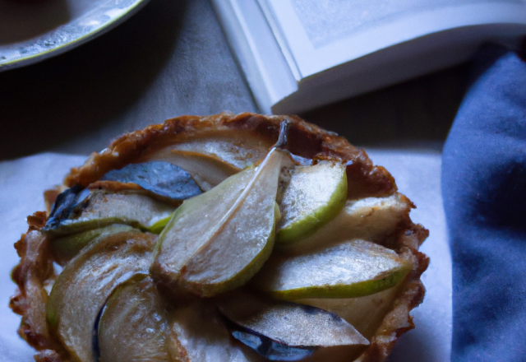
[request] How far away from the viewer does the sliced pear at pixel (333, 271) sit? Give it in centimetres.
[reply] 25.0 centimetres
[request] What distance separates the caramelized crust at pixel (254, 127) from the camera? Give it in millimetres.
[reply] 288 millimetres
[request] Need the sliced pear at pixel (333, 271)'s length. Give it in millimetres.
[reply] 57 millimetres
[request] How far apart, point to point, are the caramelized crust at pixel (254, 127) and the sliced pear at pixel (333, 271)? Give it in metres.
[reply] 0.072 metres
